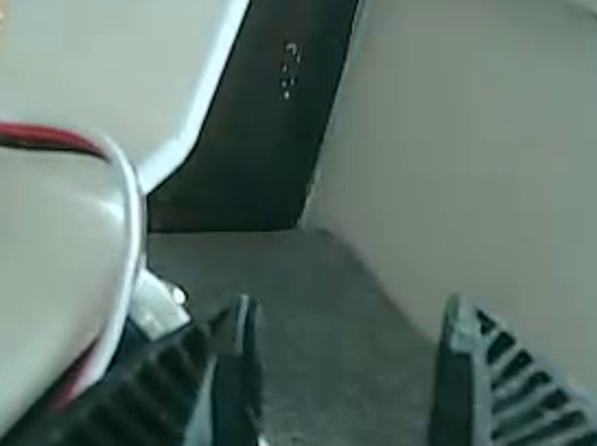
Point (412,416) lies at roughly 57.7 centimeters from the camera.
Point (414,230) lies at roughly 70.1 centimeters from the camera.
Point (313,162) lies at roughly 80.8 centimeters from the camera.
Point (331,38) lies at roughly 76.1 centimeters from the camera.
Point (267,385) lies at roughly 56.3 centimeters from the camera.
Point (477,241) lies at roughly 64.8 centimeters from the camera.
